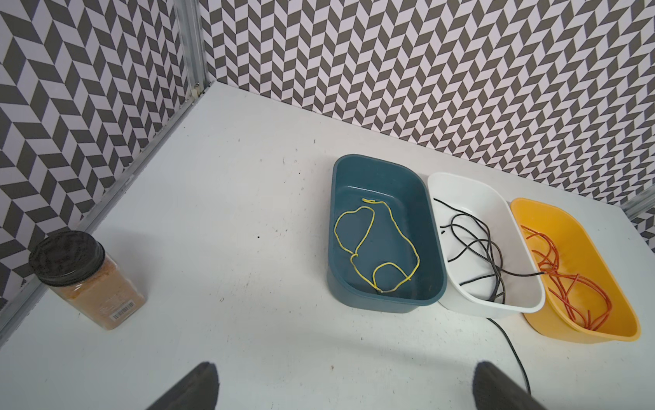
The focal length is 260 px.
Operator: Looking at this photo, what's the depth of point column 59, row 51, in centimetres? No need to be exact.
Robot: Looks like 34 centimetres.
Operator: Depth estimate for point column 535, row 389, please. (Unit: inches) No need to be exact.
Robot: It's about 13 inches away.
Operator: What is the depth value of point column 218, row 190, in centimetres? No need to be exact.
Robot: I'd estimate 44 centimetres.
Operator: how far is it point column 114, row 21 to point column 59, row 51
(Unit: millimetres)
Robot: The distance is about 99 millimetres.
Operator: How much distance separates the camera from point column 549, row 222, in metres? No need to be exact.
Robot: It's roughly 0.53 metres from the lens.
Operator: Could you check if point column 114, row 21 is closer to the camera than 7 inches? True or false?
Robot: false
